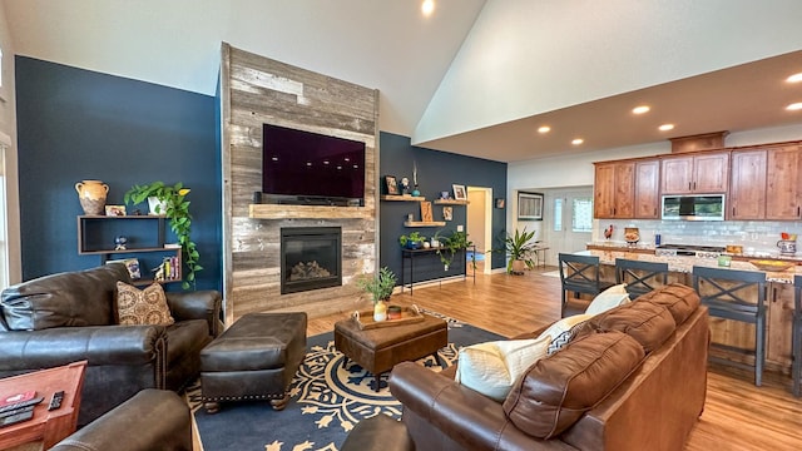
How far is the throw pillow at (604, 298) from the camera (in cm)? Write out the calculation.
Endpoints: (584, 312), (628, 294)
Real size ~ 31.9 cm
Size in the image = sqrt((628 - 584)**2 + (312 - 294)**2) = 48 px
Focal length ~ 340 px
Depth = focal length * real size / size in the image = 340 * 31.9 / 48 = 226.0 cm
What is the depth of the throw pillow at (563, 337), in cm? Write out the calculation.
Endpoints: (545, 354), (592, 315)
Real size ~ 30.2 cm
Size in the image = sqrt((592 - 545)**2 + (354 - 315)**2) = 61 px
Depth = focal length * real size / size in the image = 340 * 30.2 / 61 = 168.3 cm
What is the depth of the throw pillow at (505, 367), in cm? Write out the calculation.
Endpoints: (457, 360), (546, 354)
Real size ~ 37.2 cm
Size in the image = sqrt((546 - 457)**2 + (360 - 354)**2) = 89 px
Depth = focal length * real size / size in the image = 340 * 37.2 / 89 = 142.1 cm
